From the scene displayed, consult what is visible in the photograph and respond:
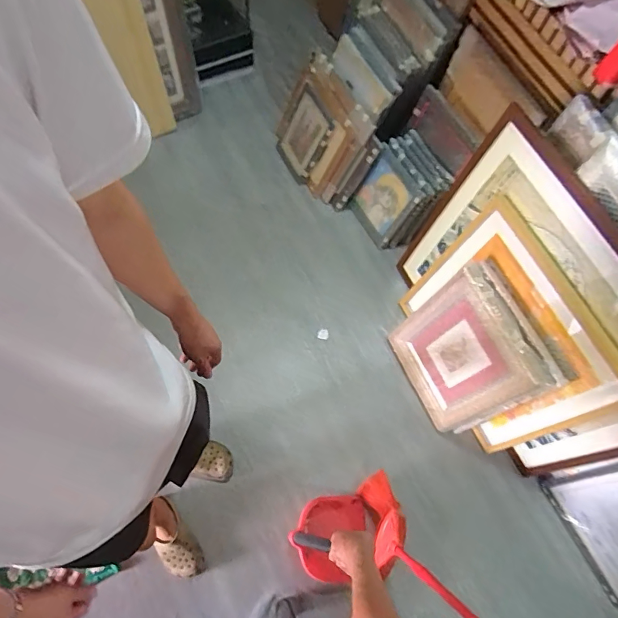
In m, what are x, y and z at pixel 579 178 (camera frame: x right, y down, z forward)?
(0.570, -0.267, 1.066)

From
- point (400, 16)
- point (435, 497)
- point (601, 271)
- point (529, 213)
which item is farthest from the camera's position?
point (400, 16)

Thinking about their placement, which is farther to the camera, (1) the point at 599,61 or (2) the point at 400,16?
(2) the point at 400,16

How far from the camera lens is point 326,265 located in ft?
5.410

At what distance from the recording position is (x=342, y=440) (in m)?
1.356

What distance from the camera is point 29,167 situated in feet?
0.733

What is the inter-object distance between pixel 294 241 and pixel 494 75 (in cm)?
75.7

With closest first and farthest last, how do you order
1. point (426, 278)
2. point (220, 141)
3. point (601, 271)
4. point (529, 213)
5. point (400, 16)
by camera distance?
point (601, 271)
point (529, 213)
point (426, 278)
point (400, 16)
point (220, 141)

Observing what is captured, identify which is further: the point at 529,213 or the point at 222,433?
the point at 222,433

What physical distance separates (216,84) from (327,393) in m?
1.361

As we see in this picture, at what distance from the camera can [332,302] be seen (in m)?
1.589

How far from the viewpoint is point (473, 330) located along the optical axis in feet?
4.113

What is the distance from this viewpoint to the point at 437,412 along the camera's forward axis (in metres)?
1.394

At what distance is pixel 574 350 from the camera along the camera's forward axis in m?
1.141

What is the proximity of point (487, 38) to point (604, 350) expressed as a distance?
938mm

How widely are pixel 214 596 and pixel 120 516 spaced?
35.82 inches

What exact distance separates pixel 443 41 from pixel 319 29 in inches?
27.55

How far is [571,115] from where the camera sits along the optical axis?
3.606 feet

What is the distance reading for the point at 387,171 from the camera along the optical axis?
157.5 cm

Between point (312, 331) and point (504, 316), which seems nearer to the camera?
point (504, 316)

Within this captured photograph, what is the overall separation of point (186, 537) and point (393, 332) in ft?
2.999

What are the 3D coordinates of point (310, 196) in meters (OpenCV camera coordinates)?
(-0.007, -0.411, 1.756)

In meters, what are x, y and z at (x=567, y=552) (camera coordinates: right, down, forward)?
(0.734, 0.704, 1.260)
